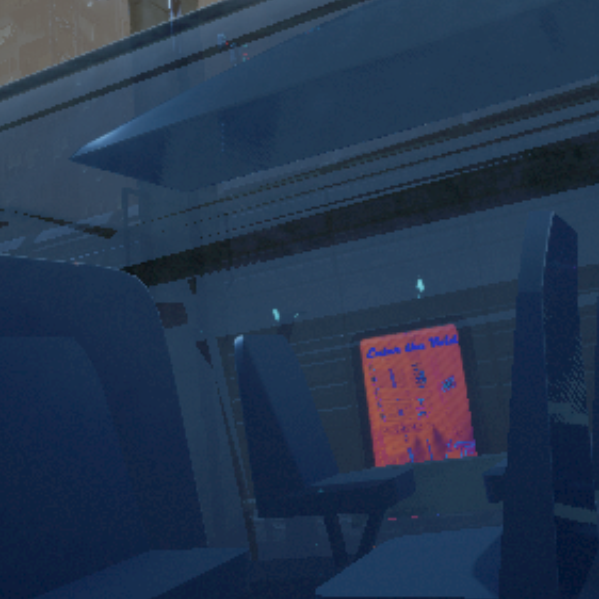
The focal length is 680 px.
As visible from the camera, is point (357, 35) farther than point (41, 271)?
No

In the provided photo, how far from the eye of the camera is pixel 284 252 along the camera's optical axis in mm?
29572

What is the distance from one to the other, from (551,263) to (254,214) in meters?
29.6

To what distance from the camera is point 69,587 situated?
6.42ft

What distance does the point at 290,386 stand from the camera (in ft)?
10.6

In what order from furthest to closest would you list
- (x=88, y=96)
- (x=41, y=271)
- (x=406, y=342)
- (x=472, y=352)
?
(x=88, y=96)
(x=406, y=342)
(x=472, y=352)
(x=41, y=271)

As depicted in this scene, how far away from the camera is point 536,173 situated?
24.0 m

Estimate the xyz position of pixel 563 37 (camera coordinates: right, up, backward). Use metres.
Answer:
(0.80, 0.80, -1.90)

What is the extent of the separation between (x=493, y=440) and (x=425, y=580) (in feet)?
81.5

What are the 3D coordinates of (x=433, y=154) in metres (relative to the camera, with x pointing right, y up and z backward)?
(5.56, 5.97, -26.93)

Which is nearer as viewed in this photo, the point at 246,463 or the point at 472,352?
the point at 472,352

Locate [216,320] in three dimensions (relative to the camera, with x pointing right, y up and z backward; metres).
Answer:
(-1.84, -0.41, -17.20)

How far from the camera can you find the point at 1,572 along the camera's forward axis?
1.88 m

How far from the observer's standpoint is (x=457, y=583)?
131 cm

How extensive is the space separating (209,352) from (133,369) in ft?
43.1

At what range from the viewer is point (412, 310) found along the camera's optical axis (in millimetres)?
26639

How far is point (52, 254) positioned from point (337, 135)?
36.8 m

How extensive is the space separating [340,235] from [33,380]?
1038 inches

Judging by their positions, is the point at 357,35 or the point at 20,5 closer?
the point at 357,35

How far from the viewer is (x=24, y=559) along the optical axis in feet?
6.34

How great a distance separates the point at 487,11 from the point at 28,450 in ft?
5.71

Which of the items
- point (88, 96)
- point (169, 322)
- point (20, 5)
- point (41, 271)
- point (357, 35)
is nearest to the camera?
point (357, 35)

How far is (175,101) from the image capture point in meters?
2.40
